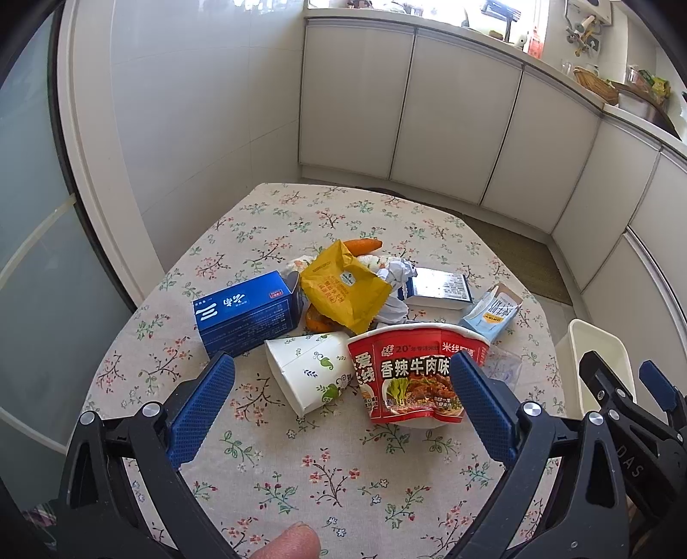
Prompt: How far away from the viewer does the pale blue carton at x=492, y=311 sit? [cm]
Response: 32 centimetres

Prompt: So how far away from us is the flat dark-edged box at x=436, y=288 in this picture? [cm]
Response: 35 centimetres

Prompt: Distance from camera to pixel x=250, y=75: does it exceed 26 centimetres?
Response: yes

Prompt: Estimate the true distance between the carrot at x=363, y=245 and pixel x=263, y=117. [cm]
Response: 62 centimetres

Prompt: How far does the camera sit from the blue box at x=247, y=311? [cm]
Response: 25 centimetres

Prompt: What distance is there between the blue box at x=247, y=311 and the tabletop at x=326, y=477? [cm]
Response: 18 centimetres

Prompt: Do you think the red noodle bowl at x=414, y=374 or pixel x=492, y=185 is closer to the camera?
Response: the red noodle bowl at x=414, y=374

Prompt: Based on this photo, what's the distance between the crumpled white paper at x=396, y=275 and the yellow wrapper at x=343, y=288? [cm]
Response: 6 centimetres

